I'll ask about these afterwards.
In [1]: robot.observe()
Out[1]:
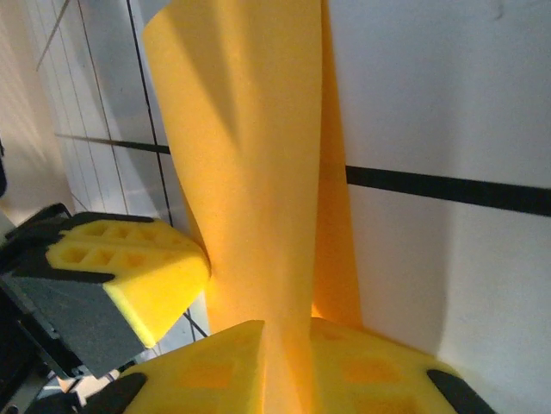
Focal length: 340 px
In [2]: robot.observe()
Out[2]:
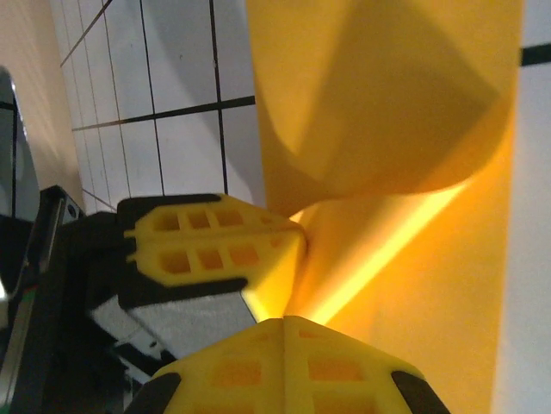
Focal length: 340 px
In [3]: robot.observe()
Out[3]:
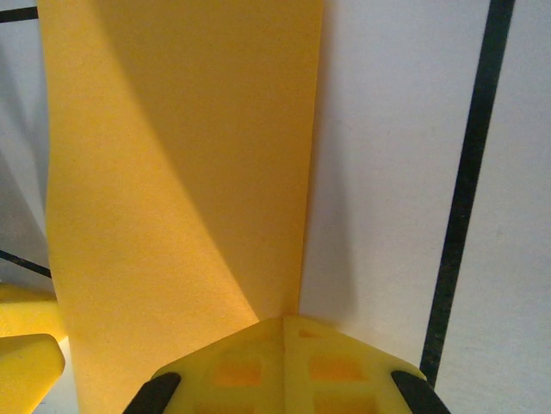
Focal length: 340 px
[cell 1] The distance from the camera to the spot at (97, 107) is 25.4 cm.
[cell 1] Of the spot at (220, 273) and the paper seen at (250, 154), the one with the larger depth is the spot at (220, 273).
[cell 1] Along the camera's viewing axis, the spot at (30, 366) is 14.4 cm out.
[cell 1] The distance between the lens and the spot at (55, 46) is 33.6 cm.
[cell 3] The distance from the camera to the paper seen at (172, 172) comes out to 10.1 cm.
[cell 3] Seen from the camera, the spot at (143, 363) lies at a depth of 12.4 cm.
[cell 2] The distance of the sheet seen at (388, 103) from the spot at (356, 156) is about 2.0 cm.
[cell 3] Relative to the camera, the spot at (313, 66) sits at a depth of 7.8 cm.
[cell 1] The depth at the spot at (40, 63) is 46.7 cm.
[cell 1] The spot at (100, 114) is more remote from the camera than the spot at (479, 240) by 19.7 cm.
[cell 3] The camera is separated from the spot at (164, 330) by 11.5 cm.
